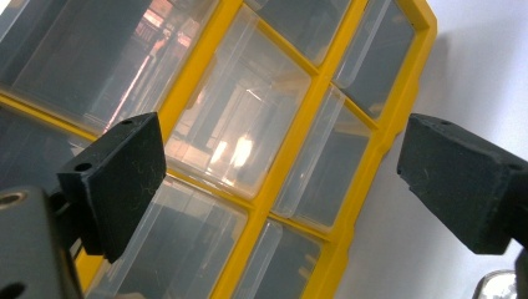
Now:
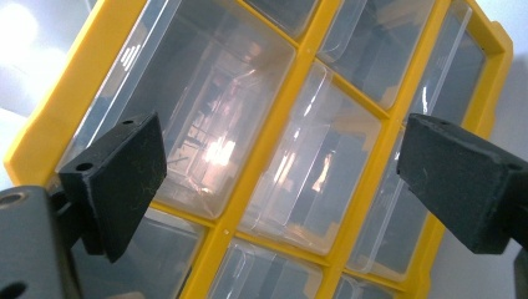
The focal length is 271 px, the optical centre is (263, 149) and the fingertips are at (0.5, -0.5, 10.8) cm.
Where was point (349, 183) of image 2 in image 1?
[278, 134]
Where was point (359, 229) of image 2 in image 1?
[285, 177]
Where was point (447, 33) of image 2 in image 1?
[376, 1]
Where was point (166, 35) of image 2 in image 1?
out of view
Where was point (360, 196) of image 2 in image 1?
[288, 146]
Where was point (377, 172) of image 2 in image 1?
[305, 124]
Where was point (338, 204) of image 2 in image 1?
[266, 155]
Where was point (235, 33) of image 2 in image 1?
out of view
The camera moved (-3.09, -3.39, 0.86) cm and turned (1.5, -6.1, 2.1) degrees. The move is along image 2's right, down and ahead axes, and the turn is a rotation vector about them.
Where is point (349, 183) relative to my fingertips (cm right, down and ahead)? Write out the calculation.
Same point in image 1: (278, 134)
Lens distortion: small
With the camera's turn undone = (278, 134) rotated by (-1.5, 6.1, -2.1) degrees = (307, 140)
Disparity in y = 140 - 183 = -43 px
Pixels from centre = 140 - 149 = -9 px
Depth = (focal length * move down - pixels from centre * move ahead) / disparity = (271 * (-3.39) - (-9) * 0.86) / (-43) = (-918.69 - (-7.74)) / (-43) = -910.95 / (-43) = 21.2 cm
Right of the camera = (x - centre x) * depth / focal length = (349 - 263) * 21.2 / 271 = 6.7 cm
Down from the camera = (y - centre y) * depth / focal length = (183 - 149) * 21.2 / 271 = 2.7 cm
Offset = (right, down, depth) - fingertips = (6.7, 2.7, 21.2) - (0.5, -0.5, 10.8) = (6.2, 3.2, 10.4) cm
Between the fingers? no
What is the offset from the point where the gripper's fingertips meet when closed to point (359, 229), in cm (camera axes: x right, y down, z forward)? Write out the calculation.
Same point in image 1: (285, 177)
Lens distortion: small
With the camera's turn undone = (285, 177) rotated by (-1.5, 6.1, -2.1) degrees = (316, 183)
Disparity in y = 183 - 229 = -46 px
Pixels from centre = 183 - 149 = 34 px
Depth = (focal length * move down - pixels from centre * move ahead) / disparity = (271 * (-3.39) - 34 * 0.86) / (-46) = (-918.69 - 29.24) / (-46) = -947.93 / (-46) = 20.6 cm
Right of the camera = (x - centre x) * depth / focal length = (359 - 263) * 20.6 / 271 = 7.3 cm
Down from the camera = (y - centre y) * depth / focal length = (229 - 149) * 20.6 / 271 = 6.1 cm
Offset = (right, down, depth) - fingertips = (7.3, 6.1, 20.6) - (0.5, -0.5, 10.8) = (6.8, 6.6, 9.8) cm
Between the fingers? no
